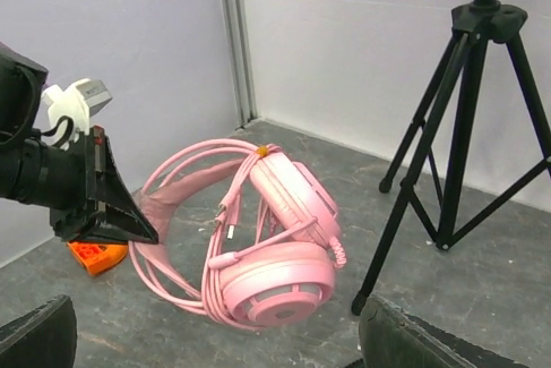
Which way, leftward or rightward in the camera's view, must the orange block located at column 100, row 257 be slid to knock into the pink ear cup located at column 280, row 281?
Rightward.
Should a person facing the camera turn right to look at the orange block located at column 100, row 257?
Yes.
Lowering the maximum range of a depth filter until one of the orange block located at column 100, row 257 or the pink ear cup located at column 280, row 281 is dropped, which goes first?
The orange block.
